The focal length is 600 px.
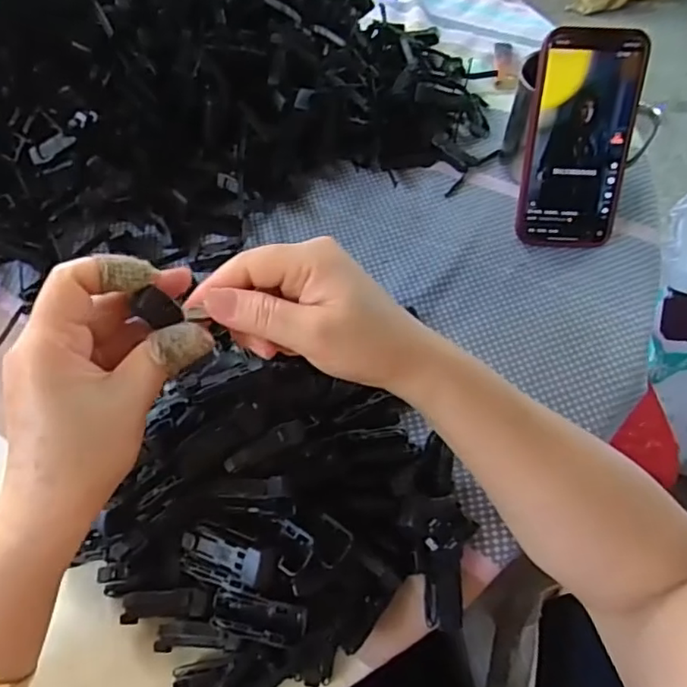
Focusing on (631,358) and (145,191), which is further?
(145,191)

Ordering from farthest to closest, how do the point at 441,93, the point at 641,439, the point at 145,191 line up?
the point at 641,439 → the point at 441,93 → the point at 145,191

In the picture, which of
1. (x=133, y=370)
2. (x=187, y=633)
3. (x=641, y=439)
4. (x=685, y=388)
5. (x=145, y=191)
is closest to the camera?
(x=133, y=370)

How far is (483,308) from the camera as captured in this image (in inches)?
18.06

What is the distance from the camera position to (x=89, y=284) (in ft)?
0.834

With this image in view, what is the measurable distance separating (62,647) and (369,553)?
17.1cm

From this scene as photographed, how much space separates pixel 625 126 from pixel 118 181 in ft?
1.289

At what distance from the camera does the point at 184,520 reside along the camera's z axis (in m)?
0.320

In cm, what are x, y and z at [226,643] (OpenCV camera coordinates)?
(-5.9, 15.0, 30.2)

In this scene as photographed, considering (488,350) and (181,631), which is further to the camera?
(488,350)

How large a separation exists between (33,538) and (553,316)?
1.214 feet

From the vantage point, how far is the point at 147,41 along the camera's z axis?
511 millimetres

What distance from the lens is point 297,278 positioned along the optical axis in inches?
11.00

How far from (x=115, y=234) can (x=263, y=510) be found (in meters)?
0.289

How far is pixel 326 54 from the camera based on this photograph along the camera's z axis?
1.595 feet

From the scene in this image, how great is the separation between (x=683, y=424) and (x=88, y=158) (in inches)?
43.54

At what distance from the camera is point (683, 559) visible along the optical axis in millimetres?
309

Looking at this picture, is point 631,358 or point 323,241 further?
point 631,358

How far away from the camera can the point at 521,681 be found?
18.20 inches

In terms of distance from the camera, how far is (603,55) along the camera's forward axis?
1.438 ft

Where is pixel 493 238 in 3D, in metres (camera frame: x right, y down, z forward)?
(0.125, -0.088, 0.498)

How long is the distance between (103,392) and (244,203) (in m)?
0.267

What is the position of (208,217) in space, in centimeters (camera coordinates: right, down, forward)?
(-11.1, -10.4, 48.8)
